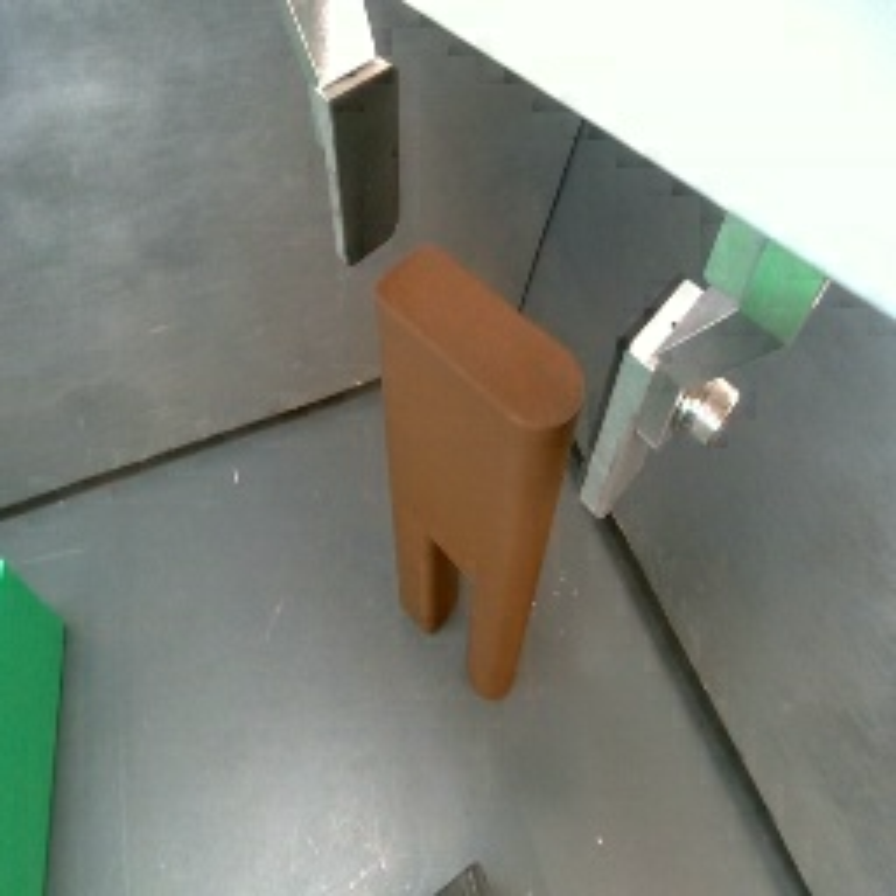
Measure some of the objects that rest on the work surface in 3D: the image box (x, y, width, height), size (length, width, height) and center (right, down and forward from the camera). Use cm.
brown two-legged block: [378, 248, 206, 452], [6.0, 2.4, 15.1], [0.8, 2.5, 20.5] cm

